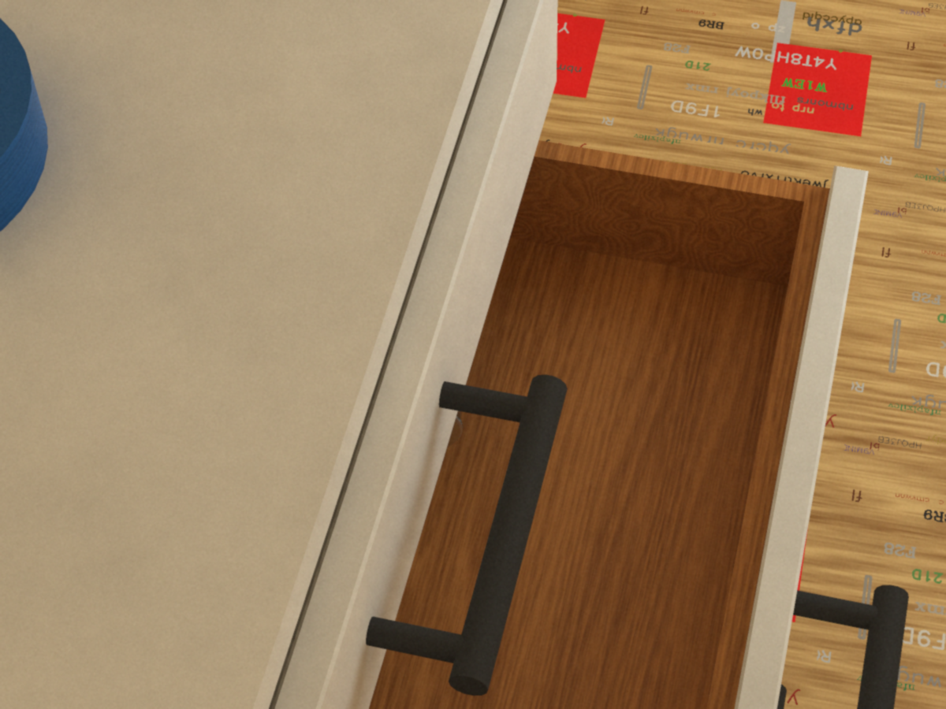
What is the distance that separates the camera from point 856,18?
1.19 m

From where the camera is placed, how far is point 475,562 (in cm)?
68.5

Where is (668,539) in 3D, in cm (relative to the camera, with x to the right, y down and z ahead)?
(6.7, 6.3, 68.9)

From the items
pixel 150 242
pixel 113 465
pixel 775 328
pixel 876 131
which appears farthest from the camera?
pixel 876 131

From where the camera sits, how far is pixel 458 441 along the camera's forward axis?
714 millimetres

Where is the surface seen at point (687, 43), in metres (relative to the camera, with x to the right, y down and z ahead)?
(0.126, -0.183, 1.184)

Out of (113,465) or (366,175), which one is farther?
(366,175)

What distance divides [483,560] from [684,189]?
0.705 feet

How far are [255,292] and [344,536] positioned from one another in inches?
2.96

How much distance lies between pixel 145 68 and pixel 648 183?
0.659 ft

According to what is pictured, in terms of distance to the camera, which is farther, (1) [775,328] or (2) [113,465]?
(1) [775,328]

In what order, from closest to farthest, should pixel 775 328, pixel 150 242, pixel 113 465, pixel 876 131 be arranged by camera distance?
pixel 113 465 → pixel 150 242 → pixel 775 328 → pixel 876 131

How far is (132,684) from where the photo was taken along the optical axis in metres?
0.49

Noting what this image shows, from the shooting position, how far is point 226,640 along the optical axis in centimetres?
49.3

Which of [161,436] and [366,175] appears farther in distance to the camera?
[366,175]

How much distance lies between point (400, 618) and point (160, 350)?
0.17 meters

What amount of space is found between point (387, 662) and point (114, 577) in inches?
6.97

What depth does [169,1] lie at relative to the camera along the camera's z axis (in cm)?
62.4

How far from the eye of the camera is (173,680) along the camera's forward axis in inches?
19.18

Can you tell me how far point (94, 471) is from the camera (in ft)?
1.72

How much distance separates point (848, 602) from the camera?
0.64m

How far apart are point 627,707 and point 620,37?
61.6cm

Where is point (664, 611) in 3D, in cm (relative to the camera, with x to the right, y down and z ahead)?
(6.4, 8.6, 67.2)
